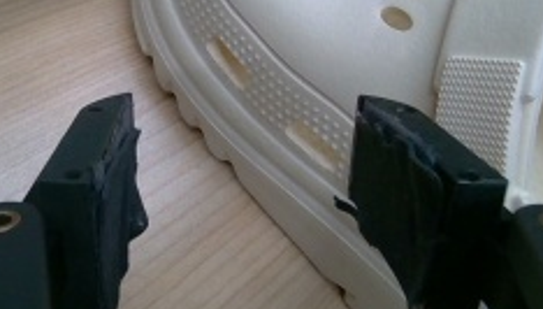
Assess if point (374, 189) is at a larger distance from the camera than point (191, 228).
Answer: no
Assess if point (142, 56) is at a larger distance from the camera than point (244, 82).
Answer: yes
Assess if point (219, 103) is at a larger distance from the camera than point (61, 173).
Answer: yes
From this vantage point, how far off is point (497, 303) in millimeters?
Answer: Somewhere near 80 mm.
